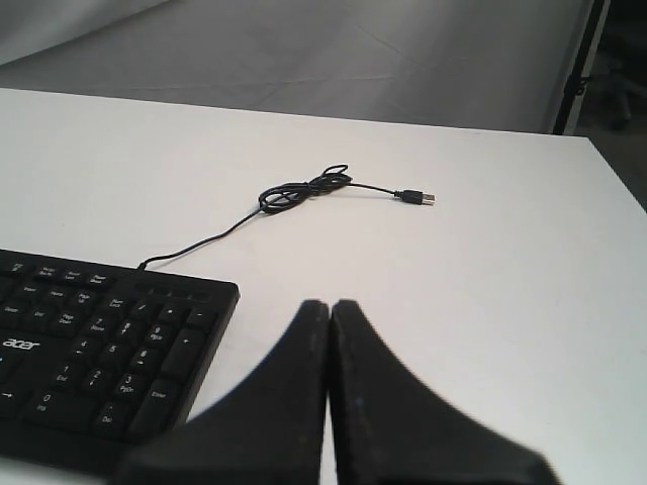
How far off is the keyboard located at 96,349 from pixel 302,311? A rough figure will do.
0.22 metres or so.

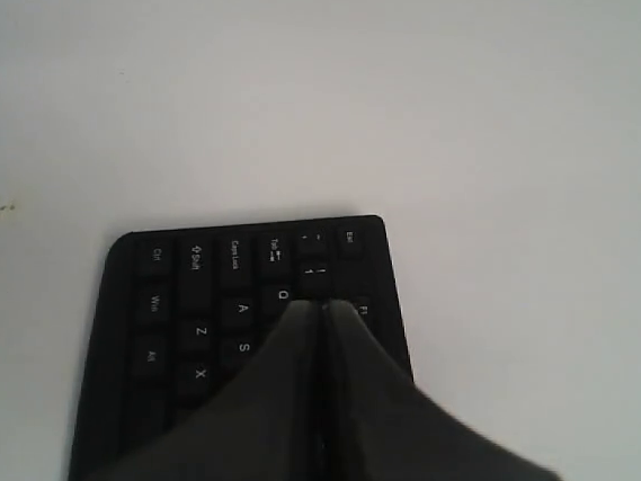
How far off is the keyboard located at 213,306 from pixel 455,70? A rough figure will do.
0.22 metres or so.

